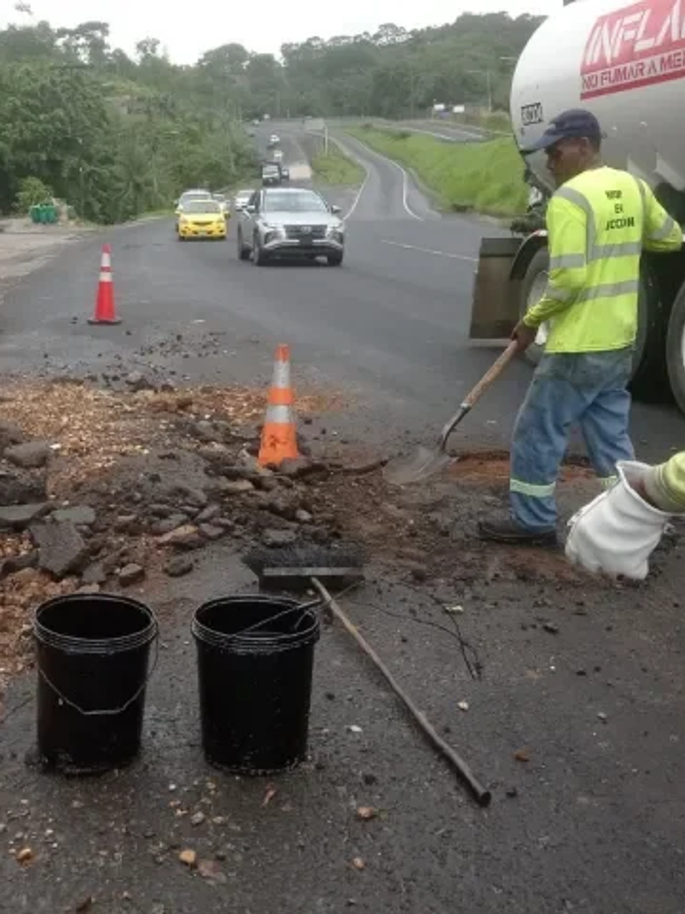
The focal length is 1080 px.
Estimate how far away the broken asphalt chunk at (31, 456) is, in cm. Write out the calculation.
Edges: (3, 455), (53, 451)
True size ≈ 30.3 cm
Apparent size = √((53 − 3)² + (455 − 451)²) = 50 px
Depth = focal length × true size / apparent size = 1080 × 30.3 / 50 = 654.5 cm
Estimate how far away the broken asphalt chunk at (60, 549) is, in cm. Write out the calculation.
Edges: (35, 548), (89, 548)
True size ≈ 25.5 cm
Apparent size = 89 − 35 = 54 px
Depth = focal length × true size / apparent size = 1080 × 25.5 / 54 = 510.0 cm
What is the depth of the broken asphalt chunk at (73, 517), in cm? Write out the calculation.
Edges: (50, 516), (96, 516)
True size ≈ 23.4 cm
Apparent size = 96 − 50 = 46 px
Depth = focal length × true size / apparent size = 1080 × 23.4 / 46 = 549.4 cm
